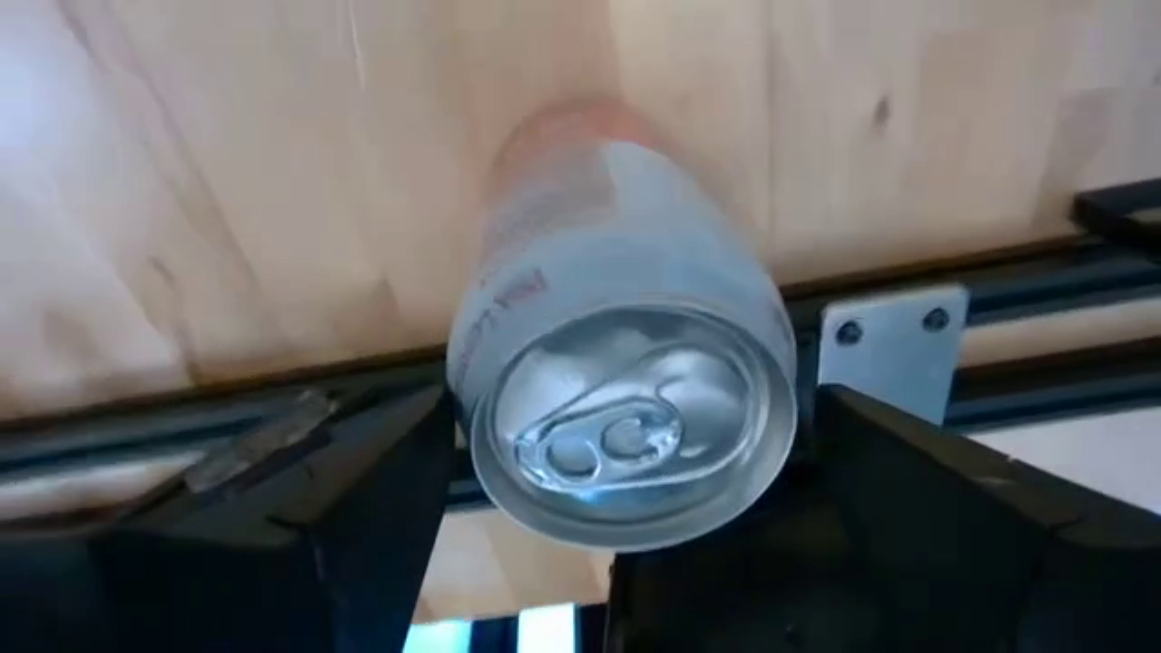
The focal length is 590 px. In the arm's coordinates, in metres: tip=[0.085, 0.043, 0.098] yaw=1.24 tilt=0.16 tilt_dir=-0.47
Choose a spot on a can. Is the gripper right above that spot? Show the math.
Can: pixel (623, 341)
Going straight down, the gripper lands at: (638, 427)
Error right in the image: about -0.004 m
Error up in the image: about 0.021 m
Image right, in the arm's axes = (cos(yaw), sin(yaw)) = (cos(1.24), sin(1.24)) = (0.325, 0.946)
Image up, in the arm's axes = (-sin(yaw), cos(yaw)) = (-0.946, 0.325)
Move = error right * image right + error up * image up = -0.004 * (0.325, 0.946) + 0.021 * (-0.946, 0.325) = (-0.021, 0.003) m
Goal = tip + move = (0.085, 0.043) + (-0.021, 0.003) = (0.064, 0.046) m
Distance to move = sqrt((-0.021)^2 + 0.003^2) = 0.021 m
Lined up (within 0.02 m)? 0.021 >= 0.02, so no
